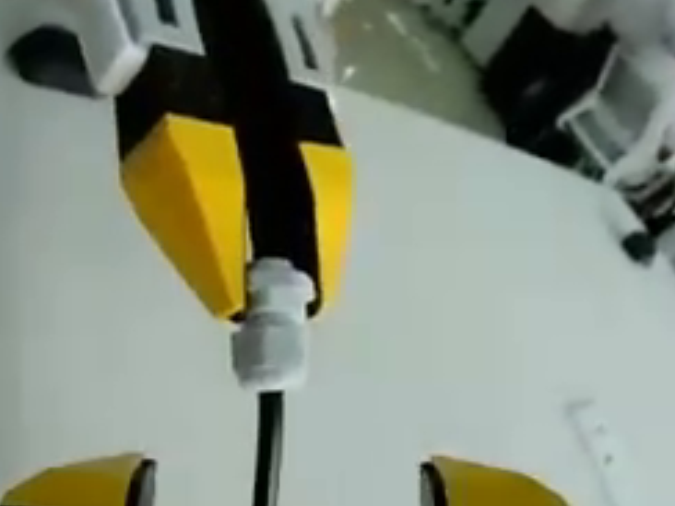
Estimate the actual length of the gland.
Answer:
3.1 centimetres
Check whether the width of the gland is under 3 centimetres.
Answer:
Yes
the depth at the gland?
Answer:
12.9 centimetres
